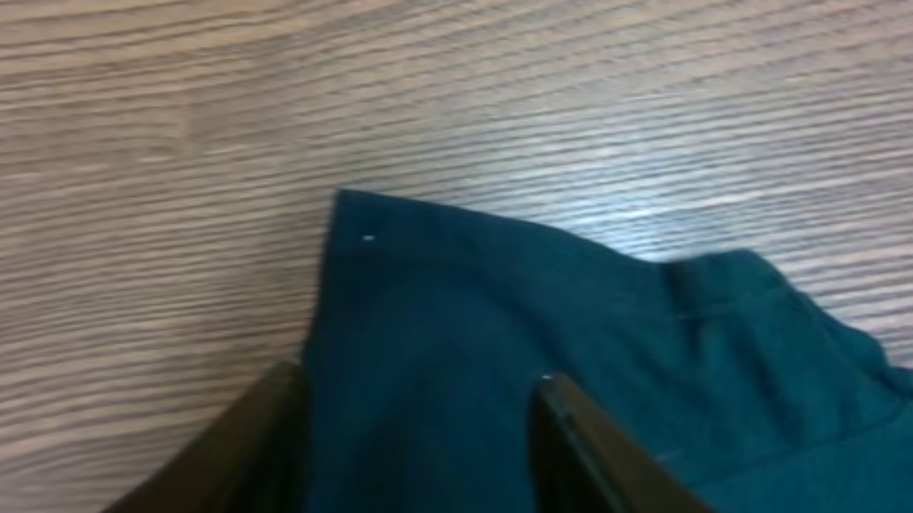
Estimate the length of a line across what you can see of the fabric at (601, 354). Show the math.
True size ~ 16.6 cm
Endpoints: (304, 354), (881, 354)
Apparent size = 881 - 304 = 577 px
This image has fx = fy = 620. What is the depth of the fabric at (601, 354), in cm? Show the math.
Depth = focal length * true size / apparent size = 620 * 16.6 / 577 = 17.8 cm
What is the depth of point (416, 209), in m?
0.19
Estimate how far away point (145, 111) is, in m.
0.20
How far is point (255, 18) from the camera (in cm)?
21.2
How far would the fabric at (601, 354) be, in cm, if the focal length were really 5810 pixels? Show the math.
Depth = focal length * true size / apparent size = 5810 * 16.6 / 577 = 167.2 cm
